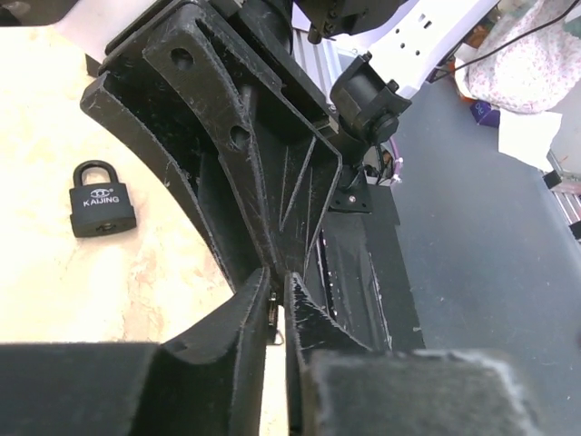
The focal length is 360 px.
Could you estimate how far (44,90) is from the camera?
0.42 meters

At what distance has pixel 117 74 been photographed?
0.468 ft

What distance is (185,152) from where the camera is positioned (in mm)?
160

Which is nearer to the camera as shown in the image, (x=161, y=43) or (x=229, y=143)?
(x=161, y=43)

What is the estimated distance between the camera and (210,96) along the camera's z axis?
0.420 ft

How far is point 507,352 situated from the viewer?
1.510 ft

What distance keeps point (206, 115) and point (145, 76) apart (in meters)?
0.04

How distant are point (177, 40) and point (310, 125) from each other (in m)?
0.07

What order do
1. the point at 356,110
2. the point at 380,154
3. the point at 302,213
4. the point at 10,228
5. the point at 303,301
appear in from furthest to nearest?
the point at 380,154 → the point at 356,110 → the point at 10,228 → the point at 302,213 → the point at 303,301

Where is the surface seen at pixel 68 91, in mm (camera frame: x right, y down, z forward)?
(-280, -159, 430)

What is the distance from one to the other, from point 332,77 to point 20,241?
0.52 metres

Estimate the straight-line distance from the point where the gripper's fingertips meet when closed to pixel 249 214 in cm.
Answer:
2.9

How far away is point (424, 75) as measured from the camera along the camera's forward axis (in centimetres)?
38.0

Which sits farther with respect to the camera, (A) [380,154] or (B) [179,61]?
(A) [380,154]

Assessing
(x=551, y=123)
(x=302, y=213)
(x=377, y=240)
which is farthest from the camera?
(x=551, y=123)

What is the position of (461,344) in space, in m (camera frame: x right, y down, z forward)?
(0.207, 0.155, 0.441)

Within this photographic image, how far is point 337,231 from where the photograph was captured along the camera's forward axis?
46.3 cm

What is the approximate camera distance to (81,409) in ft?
0.10

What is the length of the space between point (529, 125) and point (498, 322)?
1.531ft

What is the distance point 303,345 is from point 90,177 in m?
0.39

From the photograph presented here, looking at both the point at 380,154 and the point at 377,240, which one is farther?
the point at 380,154

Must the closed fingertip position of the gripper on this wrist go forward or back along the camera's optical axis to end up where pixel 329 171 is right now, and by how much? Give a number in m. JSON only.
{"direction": "forward", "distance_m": 0.030}

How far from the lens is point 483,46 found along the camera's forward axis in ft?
2.34

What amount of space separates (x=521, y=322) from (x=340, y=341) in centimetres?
53.3

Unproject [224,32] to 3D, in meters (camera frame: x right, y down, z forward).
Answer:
(-0.025, -0.067, 0.124)

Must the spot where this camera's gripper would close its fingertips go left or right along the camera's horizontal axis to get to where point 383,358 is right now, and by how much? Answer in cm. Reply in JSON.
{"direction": "right", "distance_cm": 1.6}

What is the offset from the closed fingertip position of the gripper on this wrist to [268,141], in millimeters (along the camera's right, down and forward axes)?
(-4, -60, 9)
